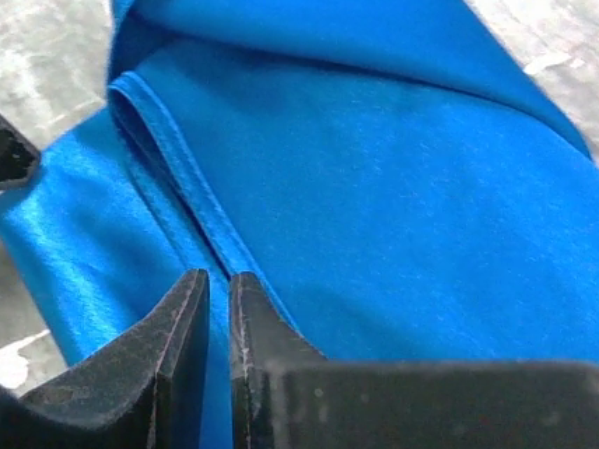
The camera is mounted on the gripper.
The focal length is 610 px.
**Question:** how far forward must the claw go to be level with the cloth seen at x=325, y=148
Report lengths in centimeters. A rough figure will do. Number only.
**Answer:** 4

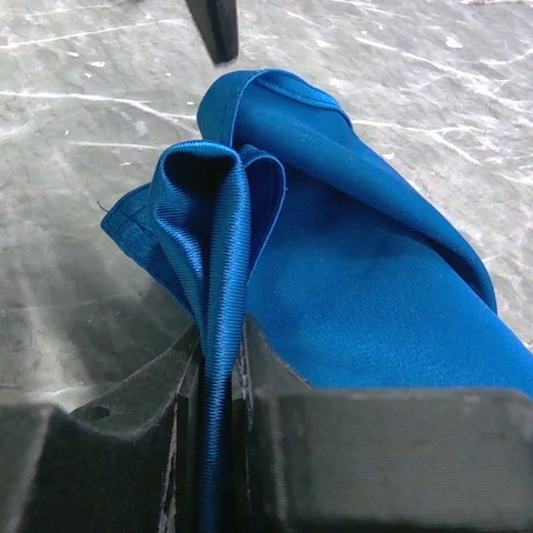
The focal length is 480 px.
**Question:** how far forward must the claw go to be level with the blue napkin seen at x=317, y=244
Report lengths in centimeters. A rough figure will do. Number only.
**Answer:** 3

